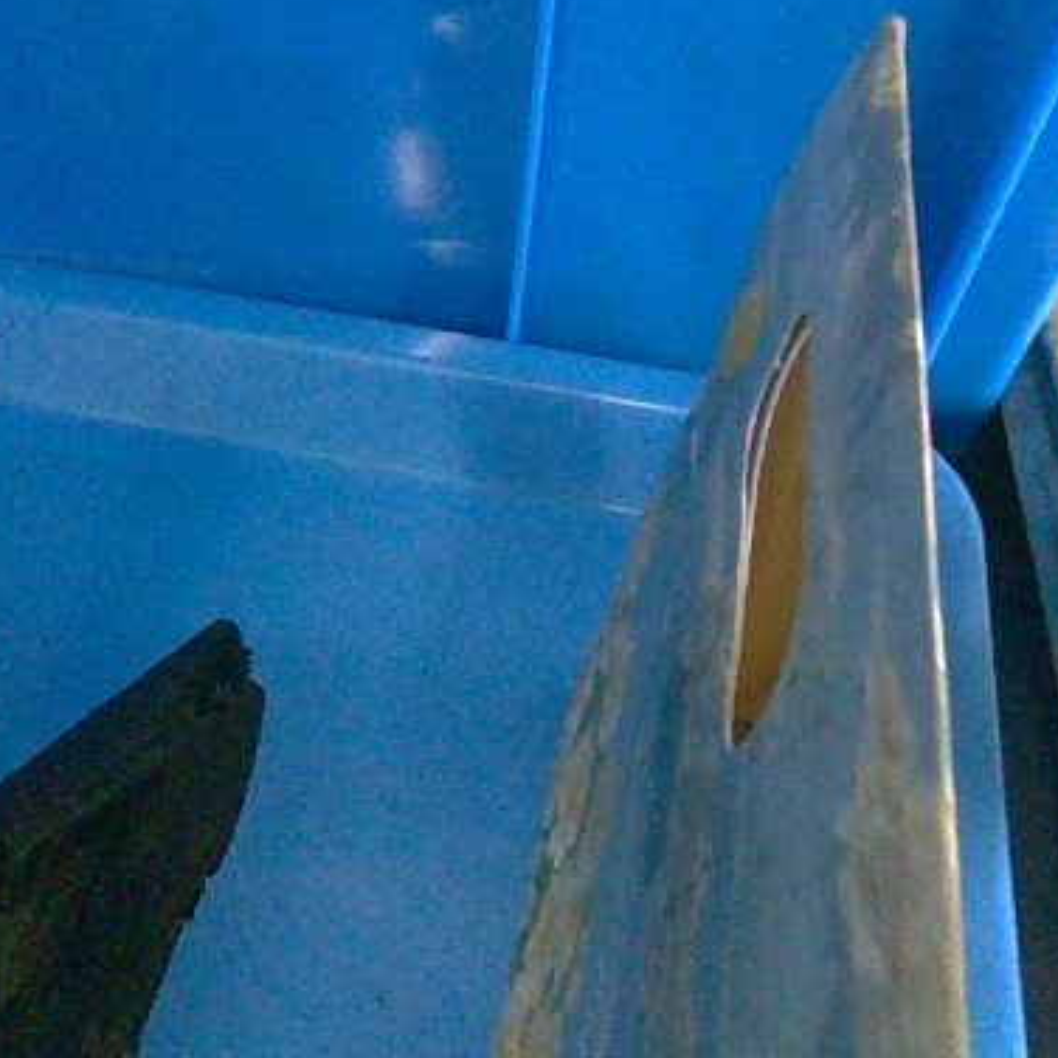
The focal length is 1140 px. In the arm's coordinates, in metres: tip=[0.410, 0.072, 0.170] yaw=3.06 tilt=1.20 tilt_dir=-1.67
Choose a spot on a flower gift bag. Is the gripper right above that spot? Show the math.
Flower gift bag: at (752, 752)
Going straight down, the gripper lands at: (713, 698)
Gap right in the image ~ 0.001 m
Gap up in the image ~ -0.009 m
Image right, in the arm's axes = (cos(yaw), sin(yaw)) = (cos(3.06), sin(3.06)) = (-0.997, 0.082)
Image up, in the arm's axes = (-sin(yaw), cos(yaw)) = (-0.082, -0.997)
Move = gap right * image right + gap up * image up = 0.001 * (-0.997, 0.082) + (-0.009) * (-0.082, -0.997) = (0.000, 0.009) m
Target = tip + move = (0.410, 0.072) + (0.000, 0.009) = (0.410, 0.081) m
Length of the move = sqrt(0.000**2 + 0.009**2) = 0.009 m
Lined up (within 0.02 m)? 0.009 < 0.02, so yes
